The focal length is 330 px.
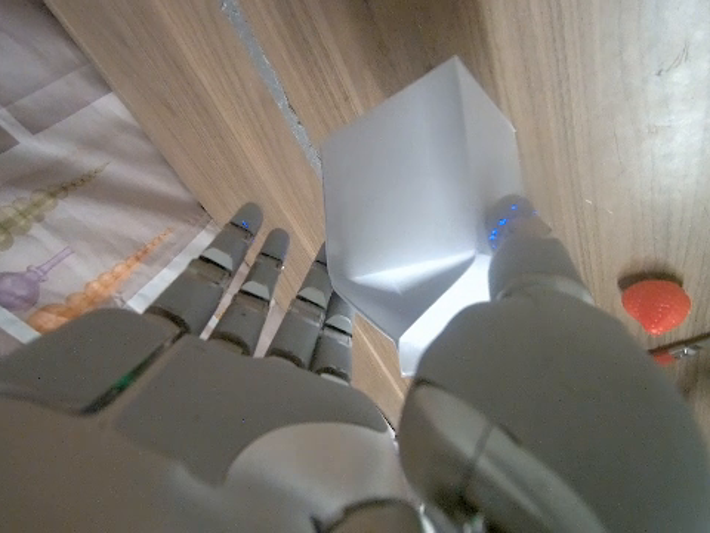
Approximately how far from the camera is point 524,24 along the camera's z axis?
9.09 inches

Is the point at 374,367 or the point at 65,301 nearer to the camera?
the point at 65,301

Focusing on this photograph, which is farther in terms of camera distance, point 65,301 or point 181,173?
point 181,173

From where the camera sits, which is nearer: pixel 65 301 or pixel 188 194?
pixel 65 301

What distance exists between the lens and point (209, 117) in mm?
397

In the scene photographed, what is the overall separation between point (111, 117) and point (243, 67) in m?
0.235

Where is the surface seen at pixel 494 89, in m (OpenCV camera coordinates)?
(0.101, -0.119, 0.259)

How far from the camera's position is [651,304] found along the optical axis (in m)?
0.285

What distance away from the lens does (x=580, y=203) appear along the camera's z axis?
0.922 ft

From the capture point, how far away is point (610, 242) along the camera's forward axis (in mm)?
288

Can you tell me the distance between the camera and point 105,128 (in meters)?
0.419

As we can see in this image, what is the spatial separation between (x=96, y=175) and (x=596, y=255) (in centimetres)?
55.7

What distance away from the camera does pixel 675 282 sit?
28.6cm

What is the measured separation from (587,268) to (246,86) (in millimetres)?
365

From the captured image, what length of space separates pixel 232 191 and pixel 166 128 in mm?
120

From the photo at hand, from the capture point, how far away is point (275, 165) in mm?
394

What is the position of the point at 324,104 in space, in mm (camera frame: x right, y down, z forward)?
(-31, -144, 323)
